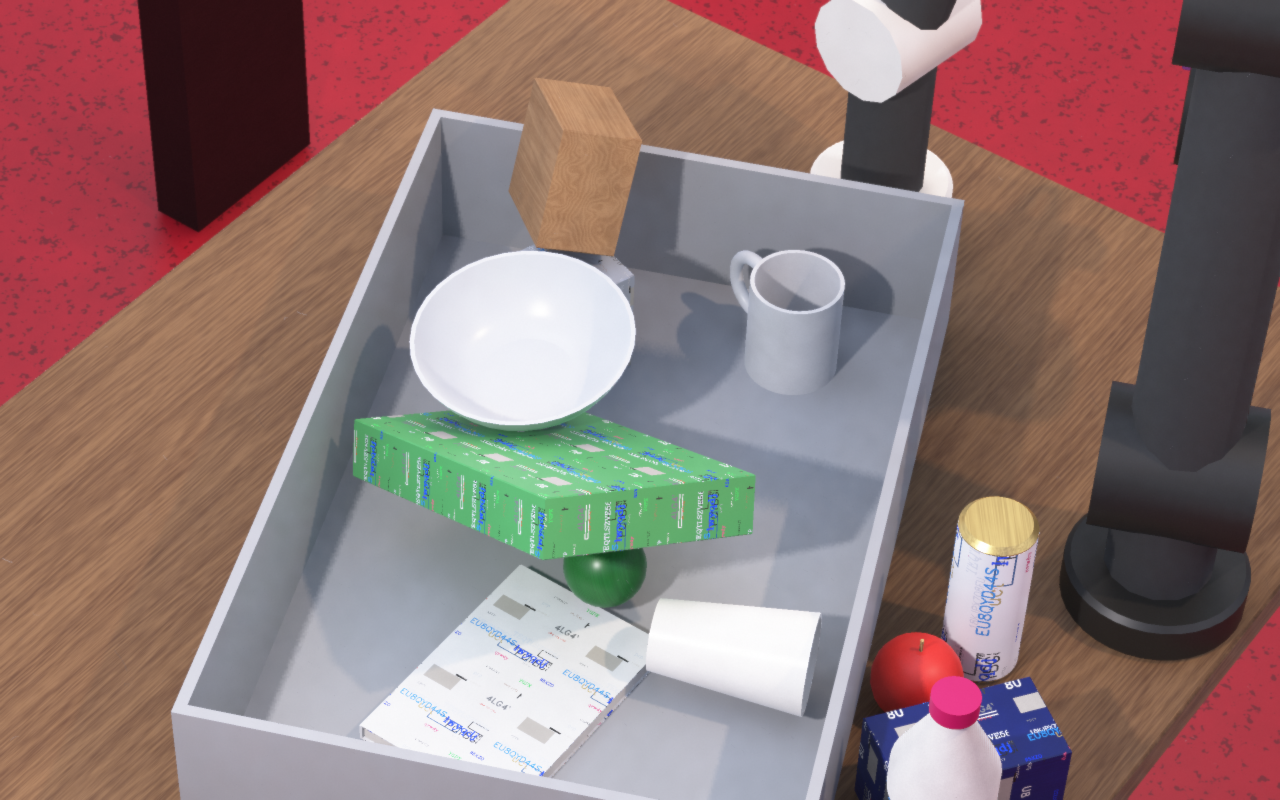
Question: Give me the depth of the surface at <400, 364>. A rough figure will do.
Answer: 239 cm

Question: distance camera the cup at <737, 650>
A rough figure will do.
Answer: 212 cm

Question: From the viewpoint of this shot, is the book at <516, 681> under 350 cm away? True or false?
Answer: true

Question: Does the bowl at <522, 340> lie beyond 400 cm of the camera? True or false?
Answer: false

Question: What's the camera depth reading for the can at <990, 586>? A rough figure will do.
Answer: 212 cm

Question: Quick one: the surface at <477, 192> or the surface at <416, 10>, which is farther out from the camera?
Answer: the surface at <416, 10>

Question: If I'm looking through this camera, how far away is the surface at <835, 627>? A rough figure will do.
Answer: 222 cm

